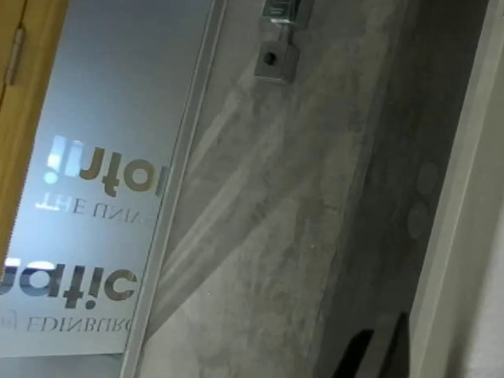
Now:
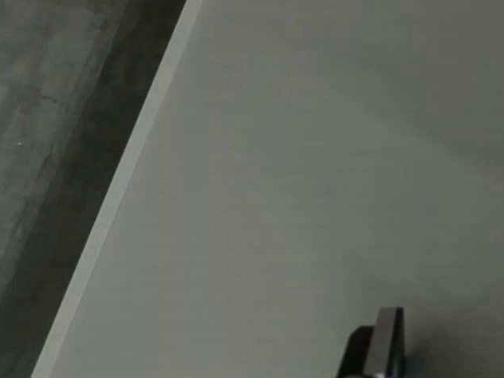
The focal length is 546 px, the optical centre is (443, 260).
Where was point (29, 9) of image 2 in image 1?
[307, 138]
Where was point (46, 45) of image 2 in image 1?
[323, 164]
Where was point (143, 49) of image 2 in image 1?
[396, 155]
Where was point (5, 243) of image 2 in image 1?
[311, 327]
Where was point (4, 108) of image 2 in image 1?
[298, 219]
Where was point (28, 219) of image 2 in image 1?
[326, 306]
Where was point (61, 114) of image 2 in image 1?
[340, 218]
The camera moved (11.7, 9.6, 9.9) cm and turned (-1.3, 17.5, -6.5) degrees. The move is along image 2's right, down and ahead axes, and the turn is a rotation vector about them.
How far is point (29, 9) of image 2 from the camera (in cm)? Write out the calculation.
Same point in image 1: (307, 138)
Lens distortion: small
Corrected for the turn = (307, 138) rotated by (1.3, -17.5, 6.5) degrees = (126, 81)
Disparity in x = 126 − 29 = 97 px
Pixels from centre = 126 − 443 = -317 px
Depth = (focal length × move right − pixels from centre × move ahead) ÷ disparity = (546 × 11.7 − (-317) × 9.9) ÷ 97 = (6388.2 − (-3138.3)) ÷ 97 = 9526.5 ÷ 97 = 98.2 cm
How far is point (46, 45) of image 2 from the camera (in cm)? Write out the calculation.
Same point in image 1: (323, 164)
Lens distortion: small
Corrected for the turn = (323, 164) rotated by (1.3, -17.5, 6.5) degrees = (143, 113)
Disparity in x = 143 − 46 = 97 px
Pixels from centre = 143 − 443 = -300 px
Depth = (focal length × move right − pixels from centre × move ahead) ÷ disparity = (546 × 11.7 − (-300) × 9.9) ÷ 97 = (6388.2 − (-2970)) ÷ 97 = 9358.2 ÷ 97 = 96.5 cm
